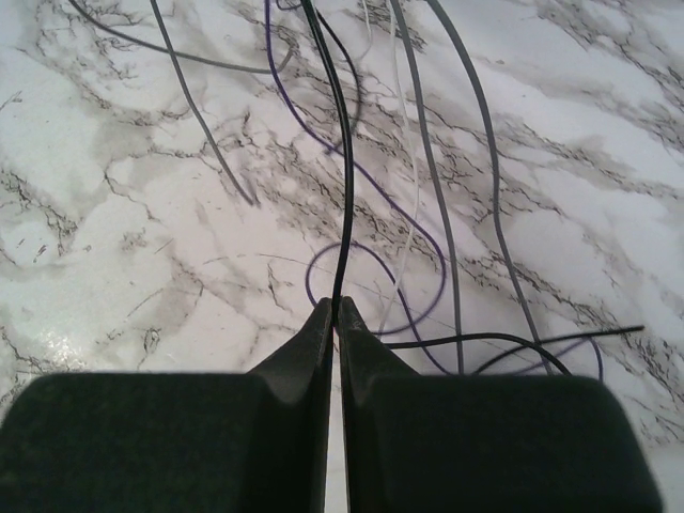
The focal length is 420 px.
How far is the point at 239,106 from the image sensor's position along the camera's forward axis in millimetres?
284

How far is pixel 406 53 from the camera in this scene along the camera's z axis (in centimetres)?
30.2

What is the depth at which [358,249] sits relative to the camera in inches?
9.53

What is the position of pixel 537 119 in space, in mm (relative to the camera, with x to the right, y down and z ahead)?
(129, -93, 279)

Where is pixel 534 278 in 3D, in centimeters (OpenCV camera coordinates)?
(10.7, 1.1, 23.5)

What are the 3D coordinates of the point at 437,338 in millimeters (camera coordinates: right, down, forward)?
(49, 42, 222)

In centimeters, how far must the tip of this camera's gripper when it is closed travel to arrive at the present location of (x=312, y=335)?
4.2

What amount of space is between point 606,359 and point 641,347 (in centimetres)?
2.1

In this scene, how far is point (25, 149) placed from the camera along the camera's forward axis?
27.0cm

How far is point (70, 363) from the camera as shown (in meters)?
0.217

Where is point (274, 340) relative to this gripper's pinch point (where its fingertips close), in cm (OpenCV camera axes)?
(-3.1, 2.5, 7.3)

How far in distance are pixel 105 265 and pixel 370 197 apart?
15.9cm

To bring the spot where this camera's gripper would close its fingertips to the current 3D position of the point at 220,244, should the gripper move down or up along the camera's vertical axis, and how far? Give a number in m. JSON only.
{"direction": "up", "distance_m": 0.026}

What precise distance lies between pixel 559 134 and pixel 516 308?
128 millimetres

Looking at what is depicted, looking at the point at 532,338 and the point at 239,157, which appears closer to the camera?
the point at 532,338

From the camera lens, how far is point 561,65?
29.8 centimetres

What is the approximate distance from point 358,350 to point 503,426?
67 millimetres

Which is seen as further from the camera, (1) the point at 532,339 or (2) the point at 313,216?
(2) the point at 313,216

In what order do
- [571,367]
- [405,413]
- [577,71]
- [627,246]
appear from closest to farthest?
1. [405,413]
2. [571,367]
3. [627,246]
4. [577,71]

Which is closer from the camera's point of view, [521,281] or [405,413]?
[405,413]

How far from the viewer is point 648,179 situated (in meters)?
0.261

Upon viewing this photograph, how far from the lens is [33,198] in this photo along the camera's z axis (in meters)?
0.256

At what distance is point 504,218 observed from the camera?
250 mm

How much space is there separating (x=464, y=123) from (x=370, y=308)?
14.3cm

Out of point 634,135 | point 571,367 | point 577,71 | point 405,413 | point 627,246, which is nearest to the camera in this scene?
point 405,413

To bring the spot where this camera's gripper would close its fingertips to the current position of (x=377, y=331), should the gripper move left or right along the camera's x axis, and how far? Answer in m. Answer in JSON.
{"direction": "right", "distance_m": 0.024}

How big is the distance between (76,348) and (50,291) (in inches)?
1.54
